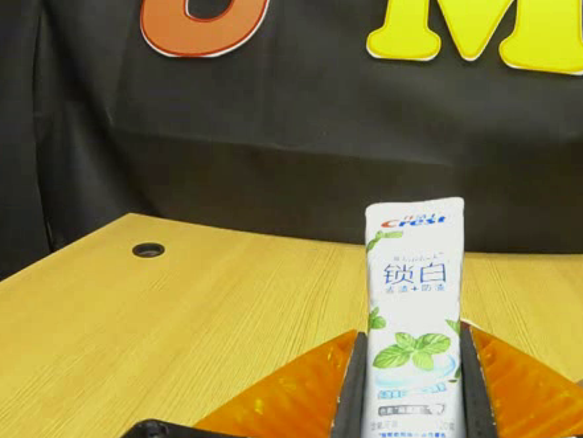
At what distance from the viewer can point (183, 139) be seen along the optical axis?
2.230 ft

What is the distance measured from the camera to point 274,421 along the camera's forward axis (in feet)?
0.32

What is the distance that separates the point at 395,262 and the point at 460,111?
50.2 cm

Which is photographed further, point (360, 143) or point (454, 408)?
point (360, 143)

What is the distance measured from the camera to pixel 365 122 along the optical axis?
23.60 inches

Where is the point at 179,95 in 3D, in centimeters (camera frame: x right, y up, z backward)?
(-19.6, 21.9, -66.0)

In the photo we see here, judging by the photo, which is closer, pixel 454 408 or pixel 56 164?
pixel 454 408

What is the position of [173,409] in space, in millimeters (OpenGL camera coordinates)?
(-117, -191, -336)

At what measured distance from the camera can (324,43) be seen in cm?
58.2

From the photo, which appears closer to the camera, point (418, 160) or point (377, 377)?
point (377, 377)

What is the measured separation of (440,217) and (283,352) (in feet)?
1.10

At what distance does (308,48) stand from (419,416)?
601 millimetres

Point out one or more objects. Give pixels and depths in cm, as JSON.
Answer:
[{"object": "wood-grain desk", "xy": [132, 326], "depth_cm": 45.4}, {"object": "upright toothpaste", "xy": [413, 312], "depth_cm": 12.5}]

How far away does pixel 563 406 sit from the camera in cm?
8.0

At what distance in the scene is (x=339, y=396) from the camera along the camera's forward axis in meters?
0.11

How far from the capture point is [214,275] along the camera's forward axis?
1.916 ft

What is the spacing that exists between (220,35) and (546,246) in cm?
66.6

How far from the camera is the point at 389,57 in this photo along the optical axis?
0.56 m
